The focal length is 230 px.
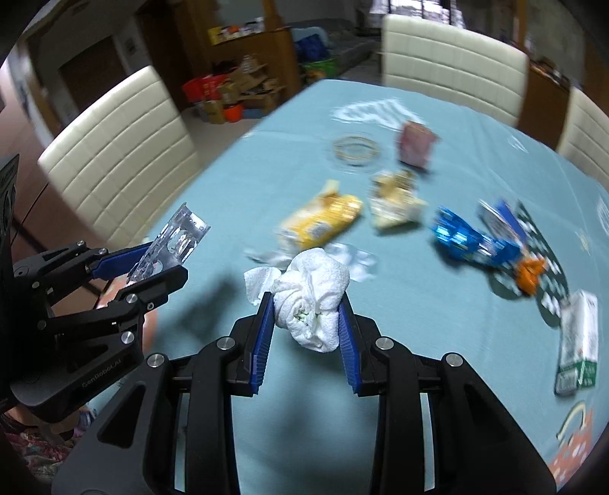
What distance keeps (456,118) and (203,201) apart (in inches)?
18.68

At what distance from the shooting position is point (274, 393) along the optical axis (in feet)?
0.50

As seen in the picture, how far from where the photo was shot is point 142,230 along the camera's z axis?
0.57 meters

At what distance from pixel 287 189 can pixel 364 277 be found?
0.14 metres

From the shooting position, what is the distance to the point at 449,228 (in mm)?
183

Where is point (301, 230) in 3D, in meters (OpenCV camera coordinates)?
(-0.002, -0.012, 0.208)

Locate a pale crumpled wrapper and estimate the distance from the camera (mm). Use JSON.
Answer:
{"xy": [394, 201], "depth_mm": 214}

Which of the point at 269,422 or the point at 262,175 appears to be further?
the point at 262,175

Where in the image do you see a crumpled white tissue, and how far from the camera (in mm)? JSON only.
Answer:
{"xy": [312, 297], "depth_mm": 106}

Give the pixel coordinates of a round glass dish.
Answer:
[356,150]

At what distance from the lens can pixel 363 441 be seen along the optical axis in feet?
0.40

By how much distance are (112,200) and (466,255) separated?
71.4cm

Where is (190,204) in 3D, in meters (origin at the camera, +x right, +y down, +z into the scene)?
(-0.155, -0.055, 0.292)

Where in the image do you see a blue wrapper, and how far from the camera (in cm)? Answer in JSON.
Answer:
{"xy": [468, 236], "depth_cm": 16.8}

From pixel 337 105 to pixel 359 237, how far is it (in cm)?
31.5

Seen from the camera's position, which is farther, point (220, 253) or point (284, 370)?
point (220, 253)

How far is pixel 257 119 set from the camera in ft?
6.74

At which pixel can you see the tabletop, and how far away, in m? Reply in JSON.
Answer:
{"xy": [418, 342], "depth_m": 0.159}

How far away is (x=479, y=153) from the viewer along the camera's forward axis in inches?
10.80

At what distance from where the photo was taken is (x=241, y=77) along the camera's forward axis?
1726 millimetres

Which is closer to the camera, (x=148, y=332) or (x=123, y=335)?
(x=123, y=335)

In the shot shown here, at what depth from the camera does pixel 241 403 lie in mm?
151

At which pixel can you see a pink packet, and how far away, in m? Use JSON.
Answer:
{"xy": [414, 146], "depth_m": 0.237}
